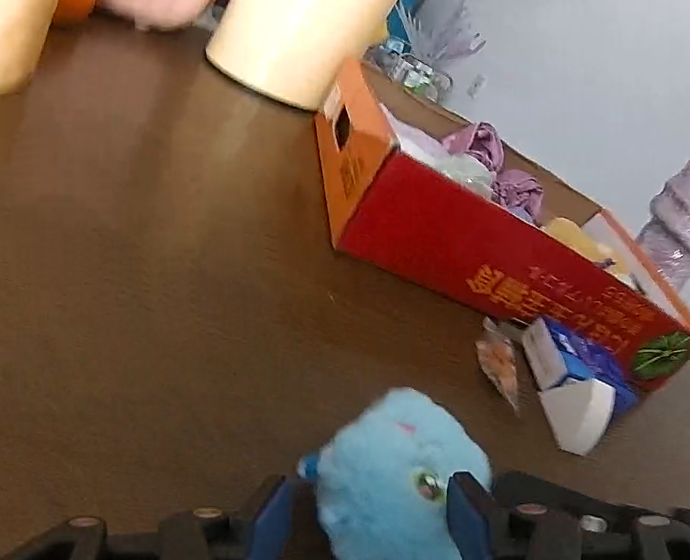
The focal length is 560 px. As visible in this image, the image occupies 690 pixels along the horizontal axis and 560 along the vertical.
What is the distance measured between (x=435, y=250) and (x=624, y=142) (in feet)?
3.68

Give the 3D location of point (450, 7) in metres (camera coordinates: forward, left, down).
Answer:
(2.493, -0.488, -1.338)

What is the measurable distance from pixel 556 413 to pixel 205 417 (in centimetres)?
20.9

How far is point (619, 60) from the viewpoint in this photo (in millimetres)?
1312

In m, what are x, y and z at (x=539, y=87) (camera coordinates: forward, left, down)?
(1.606, -0.587, -0.610)

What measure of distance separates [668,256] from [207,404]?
0.73m

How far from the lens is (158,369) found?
0.634ft

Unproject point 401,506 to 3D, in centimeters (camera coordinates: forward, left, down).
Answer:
(14.2, -1.5, 6.1)

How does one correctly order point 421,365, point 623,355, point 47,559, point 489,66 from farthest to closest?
point 489,66
point 623,355
point 421,365
point 47,559

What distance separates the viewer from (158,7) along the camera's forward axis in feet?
1.54

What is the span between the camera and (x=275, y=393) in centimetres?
21.5

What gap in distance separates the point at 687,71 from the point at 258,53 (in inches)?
43.29

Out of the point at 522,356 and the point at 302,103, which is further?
the point at 302,103

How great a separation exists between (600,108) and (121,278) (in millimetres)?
1416

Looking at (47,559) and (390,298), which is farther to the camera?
(390,298)

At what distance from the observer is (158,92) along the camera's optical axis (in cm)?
38.5

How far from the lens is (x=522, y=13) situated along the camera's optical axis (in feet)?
6.08

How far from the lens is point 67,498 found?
13.7 centimetres

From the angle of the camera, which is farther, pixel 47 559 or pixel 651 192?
pixel 651 192

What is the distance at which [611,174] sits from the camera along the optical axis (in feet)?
4.00

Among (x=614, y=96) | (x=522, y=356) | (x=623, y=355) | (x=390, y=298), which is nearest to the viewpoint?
(x=390, y=298)

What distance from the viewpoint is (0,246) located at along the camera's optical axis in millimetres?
196

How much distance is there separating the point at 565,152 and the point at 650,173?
0.31m
